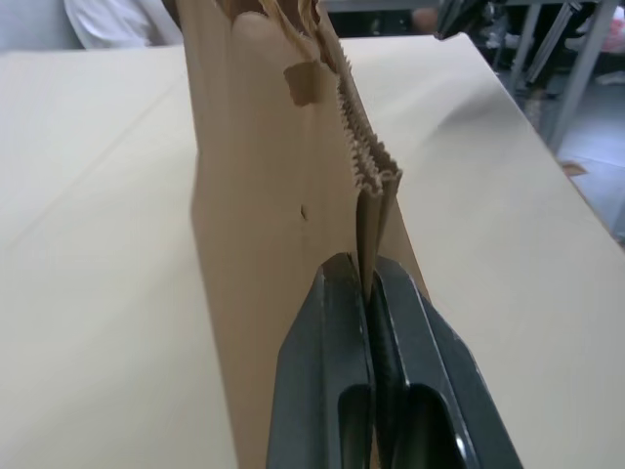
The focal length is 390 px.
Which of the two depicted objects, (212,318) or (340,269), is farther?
(212,318)

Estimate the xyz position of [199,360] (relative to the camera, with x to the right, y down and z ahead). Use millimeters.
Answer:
(-59, 67, 208)

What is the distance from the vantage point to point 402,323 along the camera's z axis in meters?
0.07

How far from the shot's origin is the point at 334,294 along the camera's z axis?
70 millimetres

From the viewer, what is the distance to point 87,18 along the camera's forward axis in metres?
0.97

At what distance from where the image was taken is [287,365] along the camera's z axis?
63 millimetres

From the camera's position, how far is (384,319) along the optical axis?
6.7 centimetres

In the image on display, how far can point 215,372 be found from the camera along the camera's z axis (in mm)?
200

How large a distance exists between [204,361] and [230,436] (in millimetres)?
44

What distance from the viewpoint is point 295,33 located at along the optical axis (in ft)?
0.32

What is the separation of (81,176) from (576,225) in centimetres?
41.9

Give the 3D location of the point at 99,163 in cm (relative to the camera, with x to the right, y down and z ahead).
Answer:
(-20.4, -7.2, 37.4)

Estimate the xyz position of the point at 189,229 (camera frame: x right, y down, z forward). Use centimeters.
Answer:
(-8.9, -0.6, 28.8)

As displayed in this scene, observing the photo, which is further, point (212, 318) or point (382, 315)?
point (212, 318)

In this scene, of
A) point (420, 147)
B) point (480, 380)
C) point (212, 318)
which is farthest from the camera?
point (420, 147)

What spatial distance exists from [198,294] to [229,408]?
0.08 metres

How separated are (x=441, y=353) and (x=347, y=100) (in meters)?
0.05

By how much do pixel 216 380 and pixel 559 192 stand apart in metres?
0.29

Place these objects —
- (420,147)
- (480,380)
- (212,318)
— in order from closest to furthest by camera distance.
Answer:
(480,380) → (212,318) → (420,147)

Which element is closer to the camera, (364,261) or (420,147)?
(364,261)

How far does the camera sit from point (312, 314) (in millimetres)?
68

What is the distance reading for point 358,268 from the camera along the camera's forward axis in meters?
0.07
